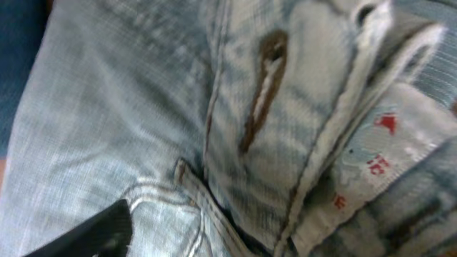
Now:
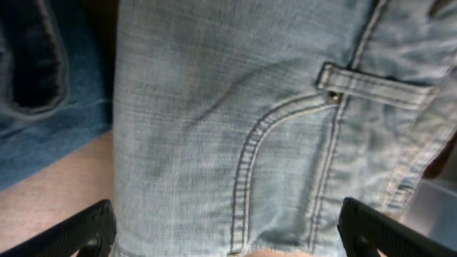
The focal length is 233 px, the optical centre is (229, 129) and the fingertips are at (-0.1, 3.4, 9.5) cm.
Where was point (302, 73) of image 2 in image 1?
[159, 158]
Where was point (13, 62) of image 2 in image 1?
out of view
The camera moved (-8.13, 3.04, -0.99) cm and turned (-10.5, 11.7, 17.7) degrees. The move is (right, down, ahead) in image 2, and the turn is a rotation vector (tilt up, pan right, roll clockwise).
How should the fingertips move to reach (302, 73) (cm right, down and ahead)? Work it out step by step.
In image 1: (159, 158)
Lens distortion: small
Corrected for the turn = (159, 158) rotated by (10.5, -11.7, -17.7) degrees = (112, 145)
Parallax in x = 112 − 302 = -190 px
Pixels from centre = 112 − 229 = -117 px
Depth = (focal length × move right − pixels from centre × move ahead) / parallax = (233 × (-8.13) − (-117) × (-0.99)) / (-190) = (-1894.29 − 115.83) / (-190) = -2010.12 / (-190) = 10.6 cm
Right of the camera = (x − centre x) × depth / focal length = (302 − 229) × 10.6 / 233 = 3.3 cm
Down from the camera = (y − centre y) × depth / focal length = (73 − 129) × 10.6 / 233 = -2.5 cm
Offset = (right, down, depth) − fingertips = (3.3, -2.5, 10.6) − (-0.1, 3.4, 9.5) = (3.4, -5.9, 1.1) cm
Between the fingers? no
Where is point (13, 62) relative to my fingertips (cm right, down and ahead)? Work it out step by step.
In image 1: out of view, so can't triangulate
Estimated depth ≈ 8.4 cm
Right of the camera = (x − centre x) × depth / focal length = (13 − 229) × 8.4 / 233 = -7.8 cm
Down from the camera = (y − centre y) × depth / focal length = (62 − 129) × 8.4 / 233 = -2.4 cm
Offset = (right, down, depth) − fingertips = (-7.8, -2.4, 8.4) − (-0.1, 3.4, 9.5) = (-7.7, -5.8, -1.1) cm
Between the fingers? no
